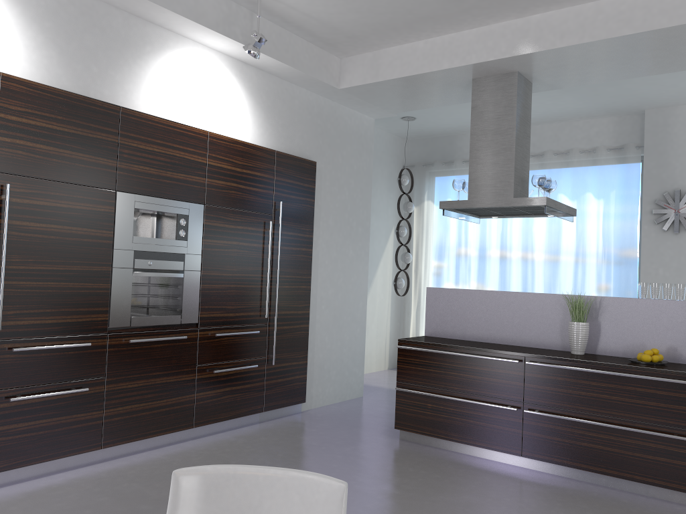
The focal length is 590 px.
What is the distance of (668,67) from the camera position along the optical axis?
192 inches

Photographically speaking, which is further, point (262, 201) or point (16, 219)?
point (262, 201)

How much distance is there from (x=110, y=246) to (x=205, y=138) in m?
1.22

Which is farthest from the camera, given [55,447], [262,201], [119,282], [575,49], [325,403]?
[325,403]

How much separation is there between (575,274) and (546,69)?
3.29 m

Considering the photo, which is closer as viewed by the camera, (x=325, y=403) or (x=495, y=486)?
(x=495, y=486)

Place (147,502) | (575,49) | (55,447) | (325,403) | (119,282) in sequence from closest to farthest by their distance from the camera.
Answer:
(147,502)
(55,447)
(119,282)
(575,49)
(325,403)

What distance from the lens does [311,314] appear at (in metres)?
6.02

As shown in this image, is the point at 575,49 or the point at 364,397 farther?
the point at 364,397

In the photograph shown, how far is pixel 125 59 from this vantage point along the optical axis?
4.27 metres

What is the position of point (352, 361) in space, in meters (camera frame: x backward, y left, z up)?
(-6.60, -0.10, -1.17)

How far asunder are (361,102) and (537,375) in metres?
3.38

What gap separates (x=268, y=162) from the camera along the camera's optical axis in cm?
539

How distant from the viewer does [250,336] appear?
5.24 m

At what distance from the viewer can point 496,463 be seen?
14.8 feet

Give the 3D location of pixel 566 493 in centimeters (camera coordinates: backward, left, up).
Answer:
(-392, -148, -156)

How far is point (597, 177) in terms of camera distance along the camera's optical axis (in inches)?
291

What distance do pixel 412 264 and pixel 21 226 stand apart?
608 centimetres

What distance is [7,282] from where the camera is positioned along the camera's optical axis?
358 centimetres

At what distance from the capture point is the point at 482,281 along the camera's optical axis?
27.1ft

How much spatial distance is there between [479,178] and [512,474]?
8.12 feet

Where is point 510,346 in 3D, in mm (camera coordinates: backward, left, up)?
(-4867, -1369, -733)

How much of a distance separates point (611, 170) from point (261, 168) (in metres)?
4.55
